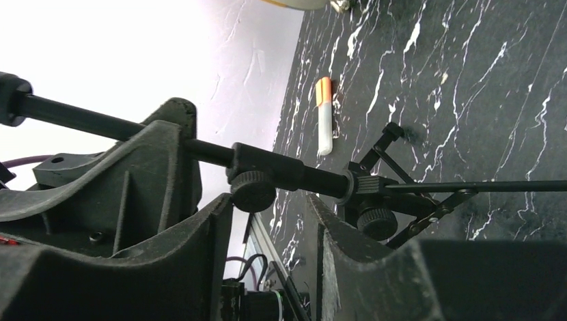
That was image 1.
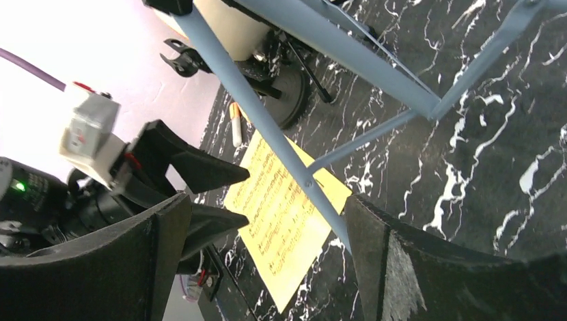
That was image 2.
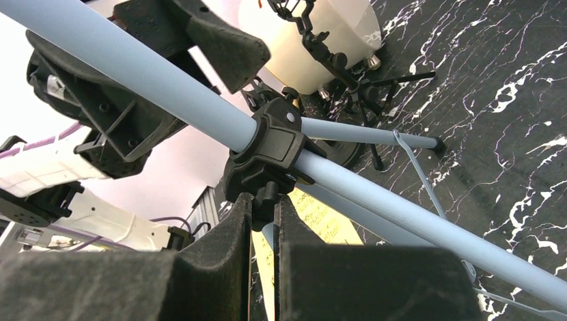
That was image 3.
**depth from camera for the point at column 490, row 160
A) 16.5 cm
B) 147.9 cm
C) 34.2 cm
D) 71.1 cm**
C

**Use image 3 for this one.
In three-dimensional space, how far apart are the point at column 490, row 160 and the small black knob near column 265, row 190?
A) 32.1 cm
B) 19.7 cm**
A

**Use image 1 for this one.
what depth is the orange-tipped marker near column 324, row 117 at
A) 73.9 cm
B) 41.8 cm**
B

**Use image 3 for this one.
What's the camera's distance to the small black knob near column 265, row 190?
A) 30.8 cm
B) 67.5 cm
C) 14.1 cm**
C

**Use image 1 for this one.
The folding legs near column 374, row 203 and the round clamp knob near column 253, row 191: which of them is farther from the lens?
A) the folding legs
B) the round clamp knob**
A

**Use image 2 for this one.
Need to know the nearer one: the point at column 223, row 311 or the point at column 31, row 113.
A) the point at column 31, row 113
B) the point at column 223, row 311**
B

